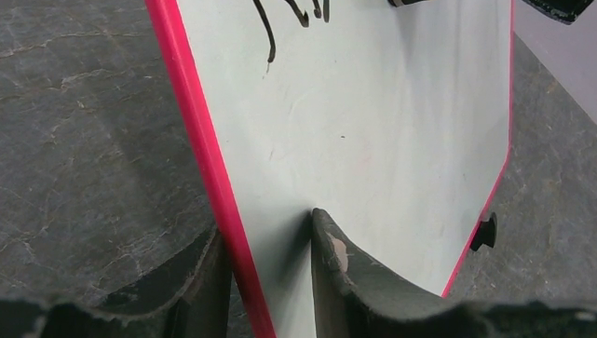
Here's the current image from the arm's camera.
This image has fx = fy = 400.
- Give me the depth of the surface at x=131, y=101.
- 11.8 inches.
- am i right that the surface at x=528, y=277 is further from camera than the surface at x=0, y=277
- Yes.
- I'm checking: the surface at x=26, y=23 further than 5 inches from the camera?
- Yes.
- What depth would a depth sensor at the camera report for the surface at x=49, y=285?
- 8.5 inches.
